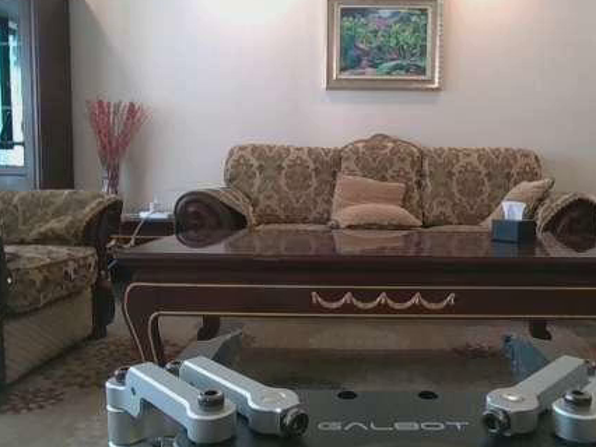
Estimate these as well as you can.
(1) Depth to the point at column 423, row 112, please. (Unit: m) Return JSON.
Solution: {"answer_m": 3.78}
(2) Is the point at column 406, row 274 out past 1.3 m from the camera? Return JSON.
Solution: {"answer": true}
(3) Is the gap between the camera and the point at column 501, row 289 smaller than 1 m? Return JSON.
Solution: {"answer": false}
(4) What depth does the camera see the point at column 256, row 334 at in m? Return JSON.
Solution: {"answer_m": 2.65}
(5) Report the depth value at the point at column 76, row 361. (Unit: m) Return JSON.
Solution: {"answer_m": 2.33}
